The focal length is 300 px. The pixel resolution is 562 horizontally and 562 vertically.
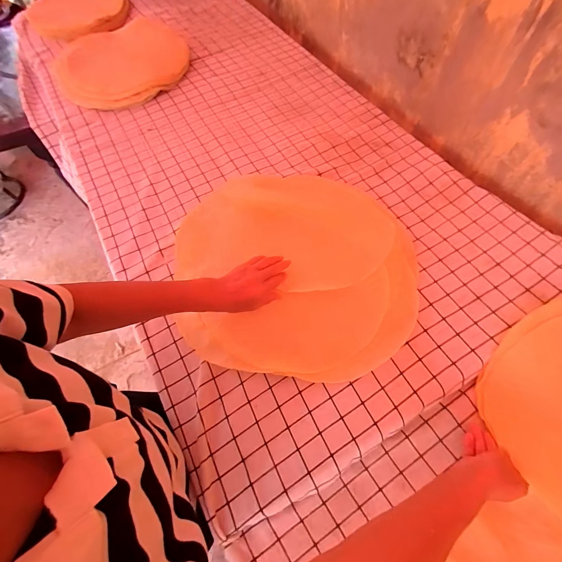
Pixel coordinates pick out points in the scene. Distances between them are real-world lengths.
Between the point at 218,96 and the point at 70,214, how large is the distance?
129.9 cm

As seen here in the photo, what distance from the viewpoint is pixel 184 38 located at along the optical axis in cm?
103.6

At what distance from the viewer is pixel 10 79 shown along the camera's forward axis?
1.132m

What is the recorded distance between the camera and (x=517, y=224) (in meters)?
0.618

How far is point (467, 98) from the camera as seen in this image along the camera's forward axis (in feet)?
2.300

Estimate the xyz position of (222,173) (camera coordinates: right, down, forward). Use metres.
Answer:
(-0.147, -0.272, 0.752)

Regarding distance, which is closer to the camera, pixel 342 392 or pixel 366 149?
pixel 342 392

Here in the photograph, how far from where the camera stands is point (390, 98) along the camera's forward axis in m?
0.897

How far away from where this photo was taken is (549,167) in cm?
61.2

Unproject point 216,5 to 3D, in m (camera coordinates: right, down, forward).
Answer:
(-0.244, -1.049, 1.130)

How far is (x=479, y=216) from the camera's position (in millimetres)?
641

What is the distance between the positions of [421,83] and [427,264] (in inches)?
20.93

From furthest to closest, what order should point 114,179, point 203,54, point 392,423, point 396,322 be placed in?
point 203,54, point 114,179, point 396,322, point 392,423

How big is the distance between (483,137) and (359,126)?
297 mm

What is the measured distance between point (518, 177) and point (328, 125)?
1.558 feet

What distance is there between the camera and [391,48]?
82.3 centimetres

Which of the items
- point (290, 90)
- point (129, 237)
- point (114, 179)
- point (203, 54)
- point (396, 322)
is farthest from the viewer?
point (203, 54)

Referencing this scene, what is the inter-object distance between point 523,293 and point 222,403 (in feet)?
1.879

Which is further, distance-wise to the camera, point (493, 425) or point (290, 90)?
point (290, 90)

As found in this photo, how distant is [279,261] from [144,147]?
0.563 metres

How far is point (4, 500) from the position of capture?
174mm

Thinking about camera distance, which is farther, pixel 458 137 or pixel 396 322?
pixel 458 137

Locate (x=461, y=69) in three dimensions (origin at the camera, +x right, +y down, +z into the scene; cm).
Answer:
(41.6, -48.8, 68.5)
